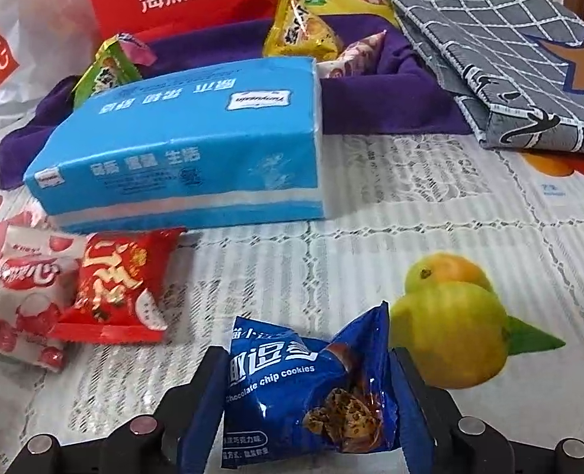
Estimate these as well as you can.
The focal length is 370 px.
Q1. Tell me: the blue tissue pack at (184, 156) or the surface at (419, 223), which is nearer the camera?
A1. the blue tissue pack at (184, 156)

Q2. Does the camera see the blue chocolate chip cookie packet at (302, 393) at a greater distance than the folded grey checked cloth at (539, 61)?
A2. no

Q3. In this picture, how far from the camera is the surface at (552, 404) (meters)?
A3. 0.098 meters

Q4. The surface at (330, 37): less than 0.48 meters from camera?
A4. yes

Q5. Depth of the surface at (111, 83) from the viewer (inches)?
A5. 10.0 inches

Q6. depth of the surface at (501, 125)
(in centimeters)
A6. 18.5 centimeters

